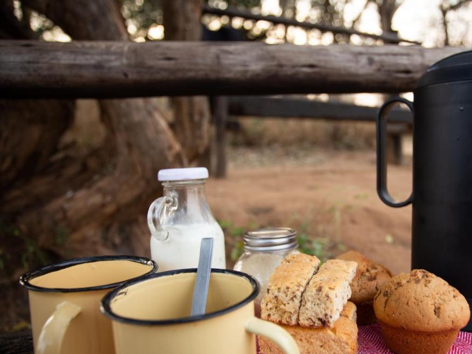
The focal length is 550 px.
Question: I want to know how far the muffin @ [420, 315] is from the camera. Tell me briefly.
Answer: Close to 40.7 cm.

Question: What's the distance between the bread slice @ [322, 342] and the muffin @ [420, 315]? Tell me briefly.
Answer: Roughly 7.5 cm in a straight line.

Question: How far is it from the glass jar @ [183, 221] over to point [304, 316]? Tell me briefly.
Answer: roughly 13.8 cm

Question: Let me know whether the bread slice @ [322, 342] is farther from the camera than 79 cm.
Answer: no

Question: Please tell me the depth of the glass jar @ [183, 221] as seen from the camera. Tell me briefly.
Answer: Around 46.3 cm.

